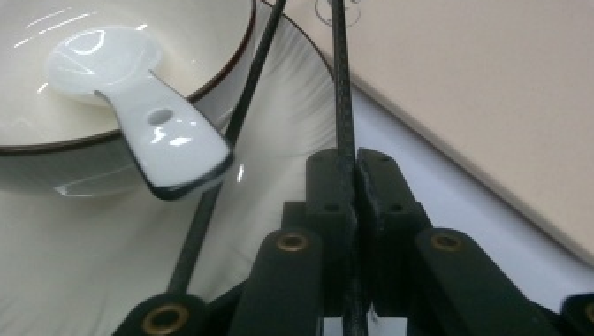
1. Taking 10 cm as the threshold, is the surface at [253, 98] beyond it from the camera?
yes
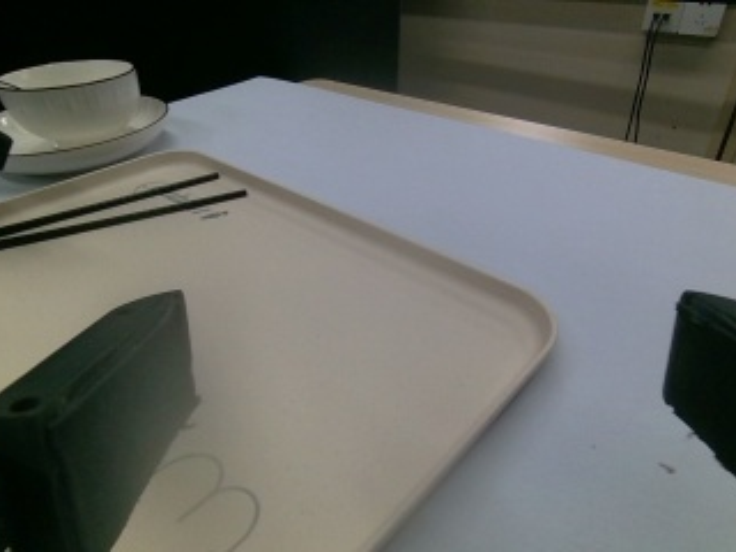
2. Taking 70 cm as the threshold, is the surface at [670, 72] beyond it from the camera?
yes
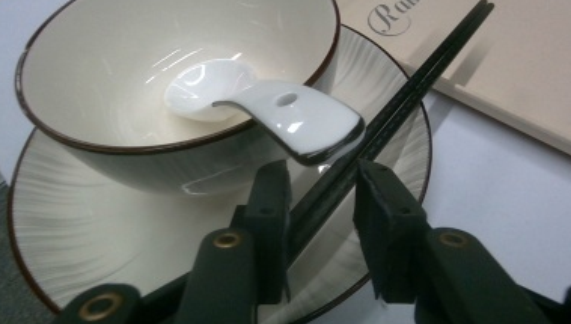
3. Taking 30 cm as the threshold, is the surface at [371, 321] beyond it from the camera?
no
